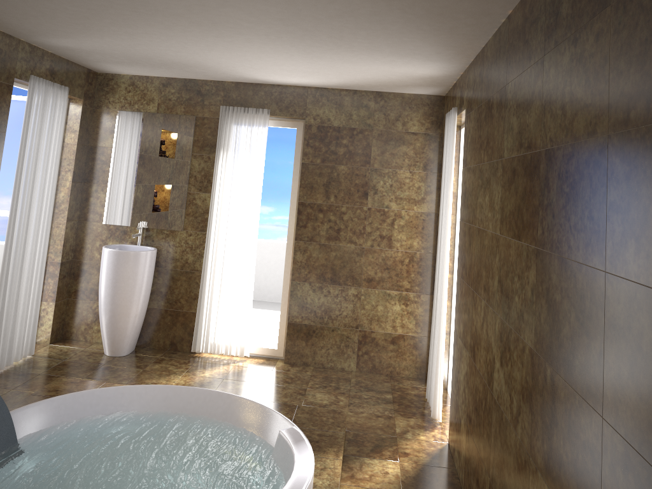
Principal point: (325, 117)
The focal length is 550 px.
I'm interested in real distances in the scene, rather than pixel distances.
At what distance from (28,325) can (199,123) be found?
2169 millimetres

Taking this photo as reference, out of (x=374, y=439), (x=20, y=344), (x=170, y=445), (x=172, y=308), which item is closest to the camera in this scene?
(x=170, y=445)

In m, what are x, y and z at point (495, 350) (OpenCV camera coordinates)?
(0.77, 1.06, 2.51)

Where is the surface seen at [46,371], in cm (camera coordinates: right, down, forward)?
(-215, 195, 423)

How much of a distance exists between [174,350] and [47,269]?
136 centimetres

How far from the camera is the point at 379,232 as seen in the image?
4.95 meters

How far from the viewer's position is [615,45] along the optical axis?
1459 millimetres

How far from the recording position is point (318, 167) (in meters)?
5.07

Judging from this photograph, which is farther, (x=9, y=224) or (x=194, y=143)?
(x=194, y=143)

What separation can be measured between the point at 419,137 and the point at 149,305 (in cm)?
291

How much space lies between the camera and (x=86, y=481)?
2.65 m

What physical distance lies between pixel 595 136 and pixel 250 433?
9.23ft

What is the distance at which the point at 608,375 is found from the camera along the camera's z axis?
1363 millimetres

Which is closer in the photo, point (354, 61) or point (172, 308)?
point (354, 61)

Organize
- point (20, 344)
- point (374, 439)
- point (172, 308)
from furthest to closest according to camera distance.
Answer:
point (172, 308), point (20, 344), point (374, 439)

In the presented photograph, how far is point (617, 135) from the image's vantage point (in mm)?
1409

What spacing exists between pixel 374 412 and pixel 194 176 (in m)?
2.52

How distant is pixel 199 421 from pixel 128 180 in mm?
2450

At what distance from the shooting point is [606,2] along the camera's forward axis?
60.6 inches

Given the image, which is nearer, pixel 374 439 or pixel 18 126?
pixel 374 439

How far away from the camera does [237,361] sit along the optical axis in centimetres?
483

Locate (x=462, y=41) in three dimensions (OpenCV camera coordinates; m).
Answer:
(0.81, -0.45, 3.25)

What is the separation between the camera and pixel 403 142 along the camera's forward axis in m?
5.04
